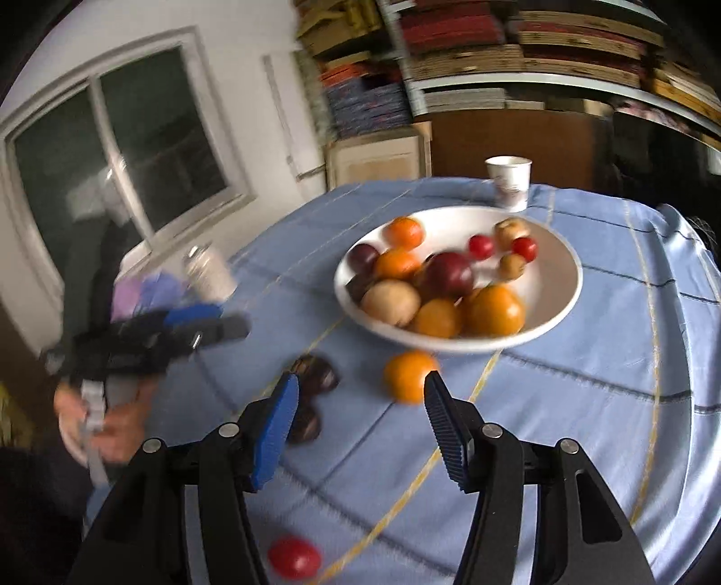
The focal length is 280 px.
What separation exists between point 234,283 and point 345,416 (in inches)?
12.32

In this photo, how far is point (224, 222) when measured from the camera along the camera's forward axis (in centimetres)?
124.3

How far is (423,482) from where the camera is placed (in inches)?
5.76

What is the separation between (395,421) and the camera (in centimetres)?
18.6

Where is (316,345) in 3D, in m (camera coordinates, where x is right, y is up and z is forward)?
(-0.045, -0.038, 0.269)

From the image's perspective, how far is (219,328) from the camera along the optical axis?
0.155 meters

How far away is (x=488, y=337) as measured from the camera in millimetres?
175

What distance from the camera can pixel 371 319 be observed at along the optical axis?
218 mm

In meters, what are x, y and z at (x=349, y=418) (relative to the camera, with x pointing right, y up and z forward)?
(-0.010, -0.084, 0.198)

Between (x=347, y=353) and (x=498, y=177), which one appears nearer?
(x=347, y=353)

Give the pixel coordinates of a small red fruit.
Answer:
[294,557]

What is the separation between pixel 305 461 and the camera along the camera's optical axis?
0.579ft

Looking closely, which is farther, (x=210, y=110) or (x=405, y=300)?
(x=210, y=110)

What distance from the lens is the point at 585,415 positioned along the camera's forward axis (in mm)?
138

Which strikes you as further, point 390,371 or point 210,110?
point 210,110

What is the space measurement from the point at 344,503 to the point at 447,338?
0.136m

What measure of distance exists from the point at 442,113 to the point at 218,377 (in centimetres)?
135.4

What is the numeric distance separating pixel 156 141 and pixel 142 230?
0.464 m
